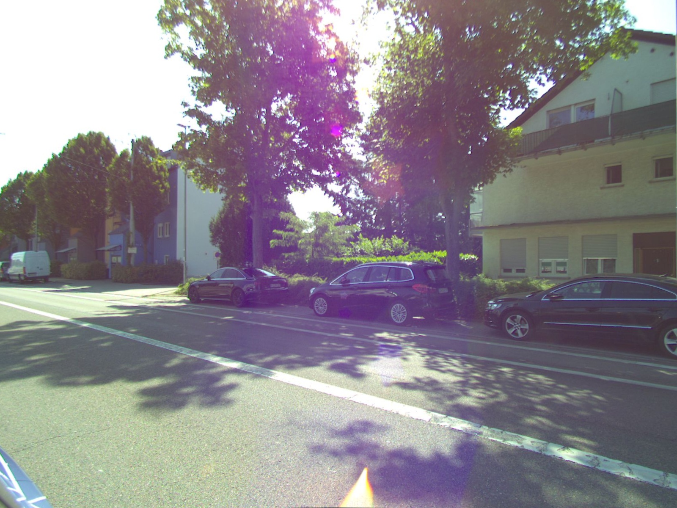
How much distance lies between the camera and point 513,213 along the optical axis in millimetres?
19563

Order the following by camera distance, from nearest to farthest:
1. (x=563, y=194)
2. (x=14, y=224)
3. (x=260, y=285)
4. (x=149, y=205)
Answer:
(x=260, y=285)
(x=563, y=194)
(x=149, y=205)
(x=14, y=224)

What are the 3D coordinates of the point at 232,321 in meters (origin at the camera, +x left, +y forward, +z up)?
(2.84, 11.31, -1.76)

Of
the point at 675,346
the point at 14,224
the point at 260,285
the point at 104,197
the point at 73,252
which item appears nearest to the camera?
the point at 675,346

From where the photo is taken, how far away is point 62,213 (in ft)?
121

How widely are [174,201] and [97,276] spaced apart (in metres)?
10.2

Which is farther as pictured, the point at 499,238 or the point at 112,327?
the point at 499,238

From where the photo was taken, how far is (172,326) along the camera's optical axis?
982 centimetres

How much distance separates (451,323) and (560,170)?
10865 mm

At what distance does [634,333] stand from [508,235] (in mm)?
12672

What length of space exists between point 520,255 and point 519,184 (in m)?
3.14

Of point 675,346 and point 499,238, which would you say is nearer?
point 675,346

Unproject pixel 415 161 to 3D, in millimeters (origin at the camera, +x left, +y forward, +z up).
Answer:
(-2280, 12481, 2660)

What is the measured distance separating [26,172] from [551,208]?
61561mm

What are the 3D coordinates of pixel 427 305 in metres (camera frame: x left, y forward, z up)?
(-2.20, 10.39, -1.23)

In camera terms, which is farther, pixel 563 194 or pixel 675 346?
pixel 563 194

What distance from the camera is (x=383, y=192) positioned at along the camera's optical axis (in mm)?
34320

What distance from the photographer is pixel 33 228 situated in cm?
5260

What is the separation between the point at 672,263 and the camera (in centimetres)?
1504

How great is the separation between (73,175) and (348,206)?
24.2 meters

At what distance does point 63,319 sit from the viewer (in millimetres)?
10817

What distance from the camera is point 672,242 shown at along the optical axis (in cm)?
1509

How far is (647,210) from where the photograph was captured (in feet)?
51.4
